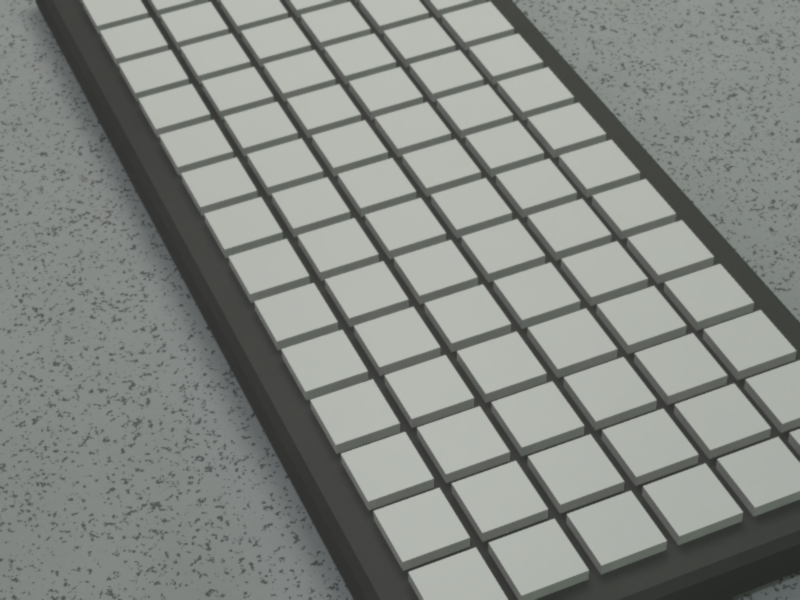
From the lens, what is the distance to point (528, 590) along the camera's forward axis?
387mm

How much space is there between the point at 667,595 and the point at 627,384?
5.9cm

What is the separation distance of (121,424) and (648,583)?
138mm

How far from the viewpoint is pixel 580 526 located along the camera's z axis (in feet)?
1.310

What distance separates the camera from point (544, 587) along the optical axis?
0.388 m

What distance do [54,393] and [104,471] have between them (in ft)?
0.102

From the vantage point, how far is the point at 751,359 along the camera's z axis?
1.429 feet

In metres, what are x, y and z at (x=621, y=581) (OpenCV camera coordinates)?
(0.047, 0.060, 0.392)

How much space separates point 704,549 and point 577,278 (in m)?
0.088

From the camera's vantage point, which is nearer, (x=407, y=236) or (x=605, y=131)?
(x=407, y=236)

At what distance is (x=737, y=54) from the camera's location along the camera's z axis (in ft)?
1.828

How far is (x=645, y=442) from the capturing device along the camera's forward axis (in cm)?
41.7

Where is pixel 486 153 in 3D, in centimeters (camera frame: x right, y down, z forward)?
(2.3, -4.0, 49.8)

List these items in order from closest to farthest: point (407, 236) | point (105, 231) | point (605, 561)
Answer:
point (605, 561) < point (407, 236) < point (105, 231)

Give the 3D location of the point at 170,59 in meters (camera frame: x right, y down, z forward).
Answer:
(-0.067, -0.070, 0.536)

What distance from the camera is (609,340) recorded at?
1.451 feet

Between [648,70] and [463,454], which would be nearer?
[463,454]

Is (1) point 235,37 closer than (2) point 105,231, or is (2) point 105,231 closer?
(2) point 105,231

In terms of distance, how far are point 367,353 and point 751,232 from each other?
0.391 ft

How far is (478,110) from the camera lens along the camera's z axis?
51.2 cm

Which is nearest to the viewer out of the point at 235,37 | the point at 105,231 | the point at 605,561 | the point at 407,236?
the point at 605,561

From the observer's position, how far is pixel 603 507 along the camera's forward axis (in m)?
0.403

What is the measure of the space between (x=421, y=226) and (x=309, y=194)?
1.30 inches
